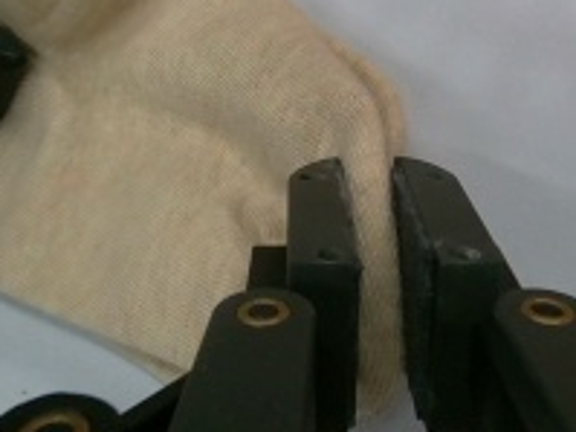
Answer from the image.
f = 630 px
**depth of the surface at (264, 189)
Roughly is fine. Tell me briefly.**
10 centimetres or so.

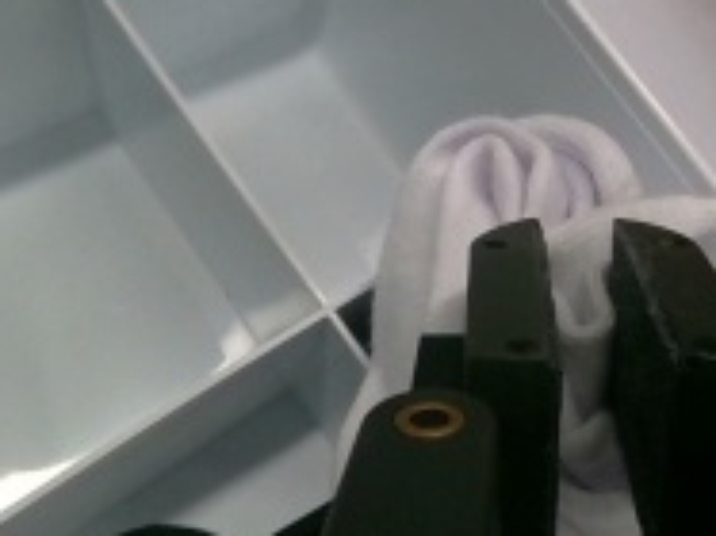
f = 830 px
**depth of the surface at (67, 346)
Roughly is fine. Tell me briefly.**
18 centimetres or so.

